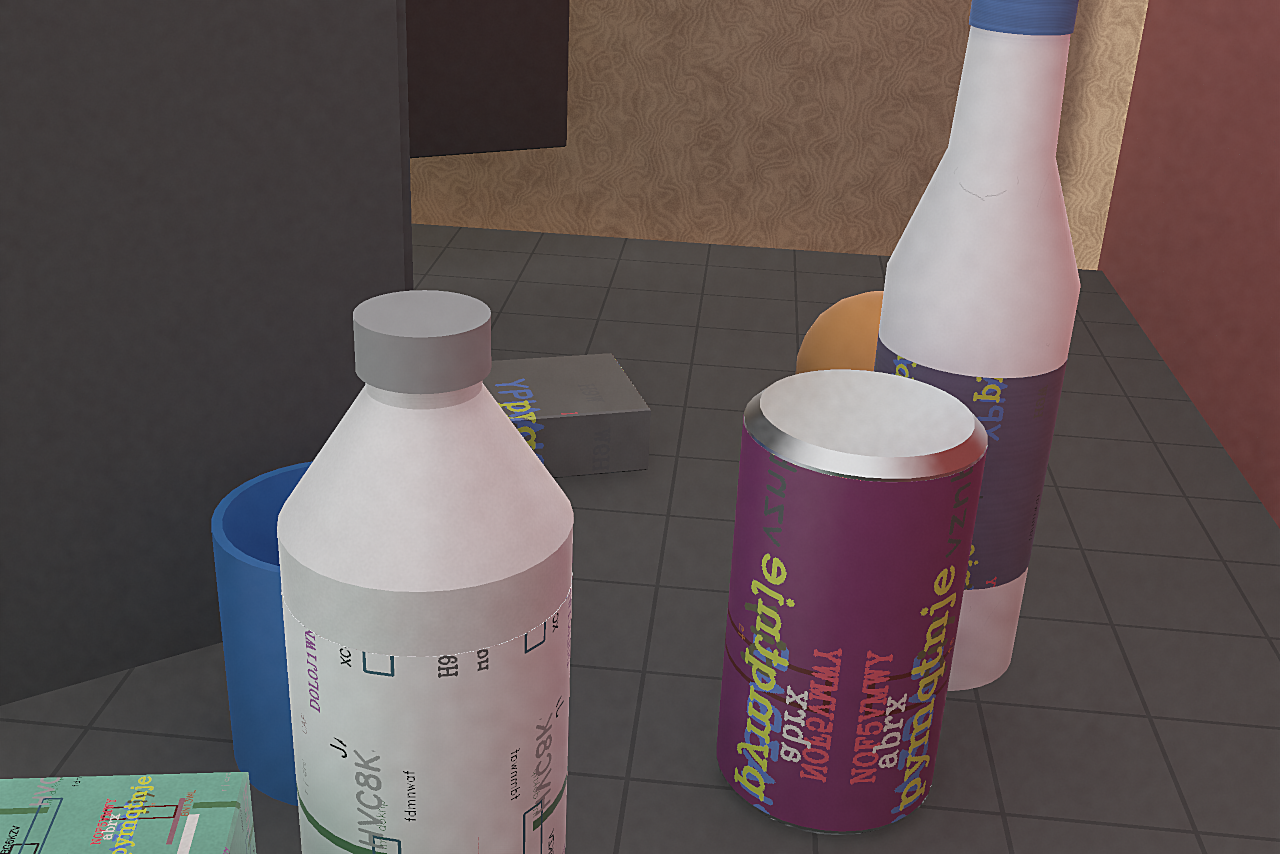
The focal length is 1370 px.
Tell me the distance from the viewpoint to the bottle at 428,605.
29.3 cm
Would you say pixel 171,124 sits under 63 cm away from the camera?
yes
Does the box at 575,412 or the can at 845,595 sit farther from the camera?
the box
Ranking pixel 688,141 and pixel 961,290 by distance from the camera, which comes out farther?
pixel 688,141
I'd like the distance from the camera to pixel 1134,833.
40.3 cm
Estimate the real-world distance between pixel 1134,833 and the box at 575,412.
28.2 cm
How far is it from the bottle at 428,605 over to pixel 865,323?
34.2 cm
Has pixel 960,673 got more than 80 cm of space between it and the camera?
no
